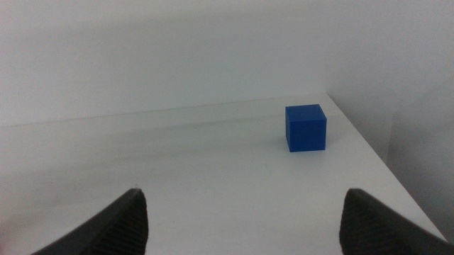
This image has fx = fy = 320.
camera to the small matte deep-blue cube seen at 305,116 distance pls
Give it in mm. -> 448
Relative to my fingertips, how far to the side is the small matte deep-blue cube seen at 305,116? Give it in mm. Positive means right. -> 103
